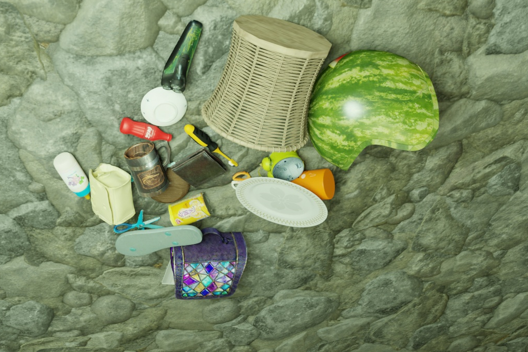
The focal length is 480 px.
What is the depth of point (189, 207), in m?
1.223
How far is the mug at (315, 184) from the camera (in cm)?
123.7
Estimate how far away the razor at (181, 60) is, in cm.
96.2
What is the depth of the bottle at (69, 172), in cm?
114.2
